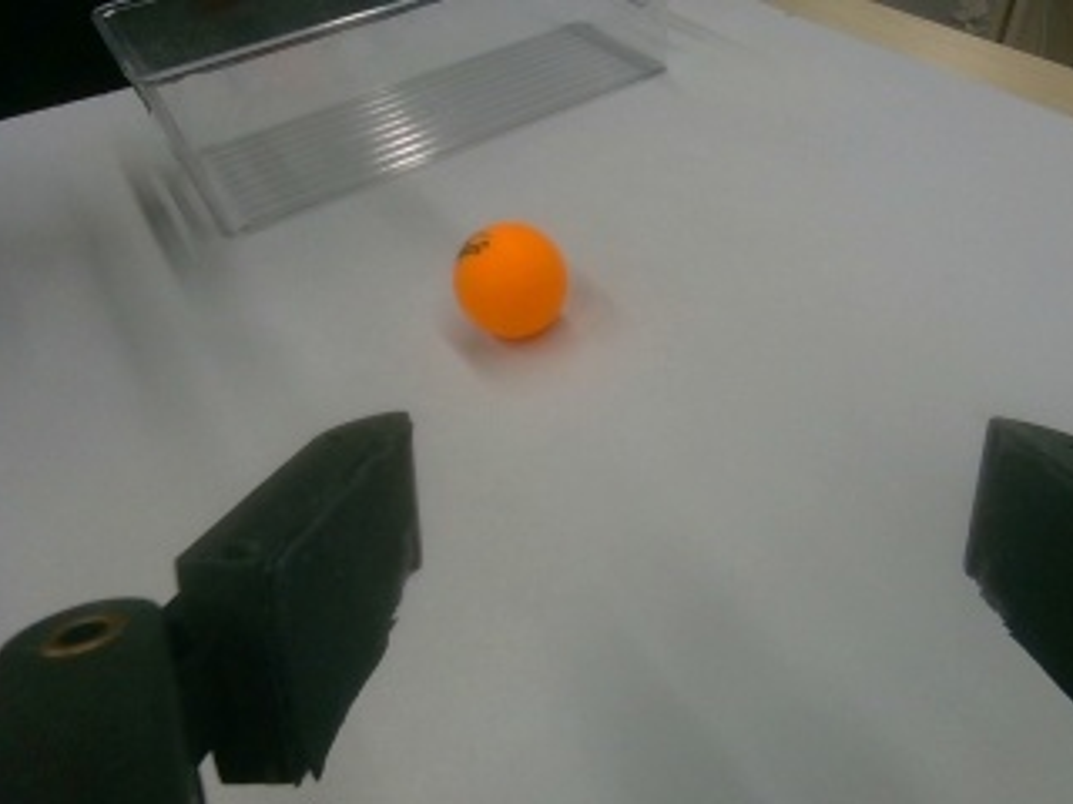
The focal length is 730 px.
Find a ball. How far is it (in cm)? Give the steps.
Position in the image: (511, 283)
Edge pixels: (511, 222), (511, 343)
Apparent size = 343 - 222 = 121 px
Physical size ≈ 4.1 cm
Distance = focal length × physical size / apparent size = 730 × 4.1 / 121 = 24.7 cm
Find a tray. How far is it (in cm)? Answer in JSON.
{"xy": [370, 102], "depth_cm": 40.1}
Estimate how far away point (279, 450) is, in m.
0.242
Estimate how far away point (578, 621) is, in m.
0.196
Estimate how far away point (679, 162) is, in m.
0.347
